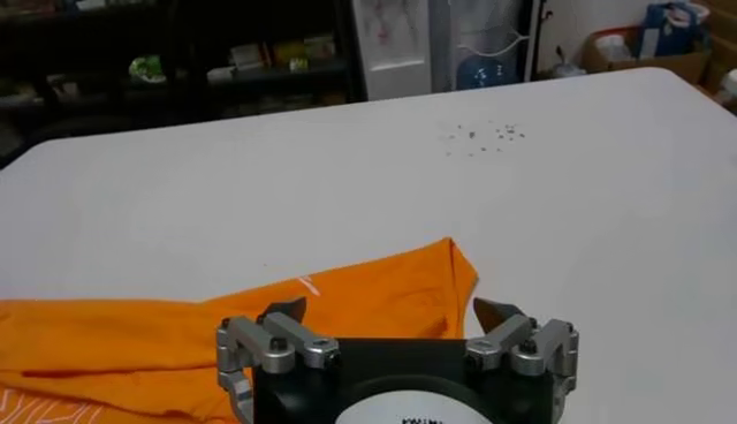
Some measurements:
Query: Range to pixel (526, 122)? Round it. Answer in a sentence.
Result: By my estimate, pixel (526, 122) is 56 cm from the camera.
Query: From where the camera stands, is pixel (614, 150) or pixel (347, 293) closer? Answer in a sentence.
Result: Comparing pixel (614, 150) and pixel (347, 293), the smaller distance from the camera belongs to pixel (347, 293).
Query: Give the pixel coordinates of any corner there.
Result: (426, 288)
